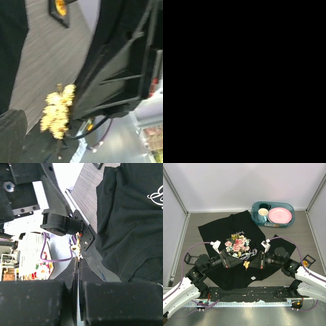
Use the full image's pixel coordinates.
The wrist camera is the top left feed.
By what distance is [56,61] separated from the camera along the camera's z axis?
1.890 ft

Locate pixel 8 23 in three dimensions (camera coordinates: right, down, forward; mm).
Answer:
(-120, -97, 464)

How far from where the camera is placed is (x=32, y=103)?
1.557 ft

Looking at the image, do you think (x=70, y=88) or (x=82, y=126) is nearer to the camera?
(x=70, y=88)

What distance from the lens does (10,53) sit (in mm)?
452

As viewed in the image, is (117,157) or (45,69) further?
(117,157)

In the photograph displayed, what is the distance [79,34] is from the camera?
70.9 centimetres

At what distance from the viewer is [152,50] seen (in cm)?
24.5

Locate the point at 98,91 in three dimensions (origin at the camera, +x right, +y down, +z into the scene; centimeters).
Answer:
(1.4, 0.8, 22.6)

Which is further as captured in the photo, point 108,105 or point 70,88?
point 108,105

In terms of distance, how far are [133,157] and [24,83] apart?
1.510 ft

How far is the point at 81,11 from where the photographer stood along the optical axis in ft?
2.47

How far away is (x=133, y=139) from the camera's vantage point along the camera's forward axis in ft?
2.70

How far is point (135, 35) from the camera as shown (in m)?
0.22

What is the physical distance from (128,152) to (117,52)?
0.60m

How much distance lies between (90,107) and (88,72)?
0.095 feet

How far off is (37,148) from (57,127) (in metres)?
0.27
